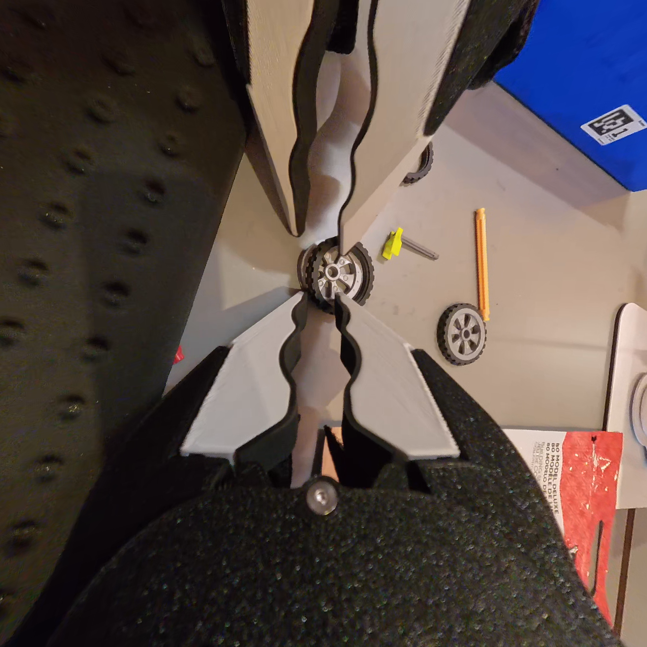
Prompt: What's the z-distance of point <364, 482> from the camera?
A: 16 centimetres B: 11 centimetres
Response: A

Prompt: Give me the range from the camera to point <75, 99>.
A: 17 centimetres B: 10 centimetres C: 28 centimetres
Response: B

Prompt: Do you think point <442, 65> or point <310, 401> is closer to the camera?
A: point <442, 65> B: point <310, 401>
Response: A

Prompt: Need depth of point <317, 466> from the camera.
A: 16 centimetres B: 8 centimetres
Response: A

